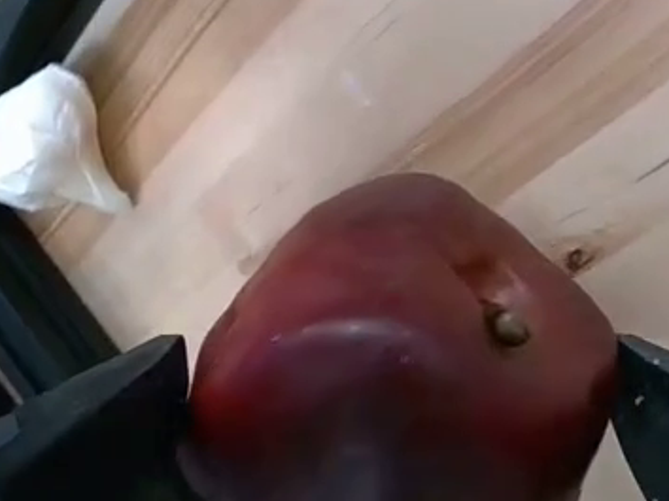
[INFO] the dark red onion at <397, 379> lateral offset: Left 4 mm
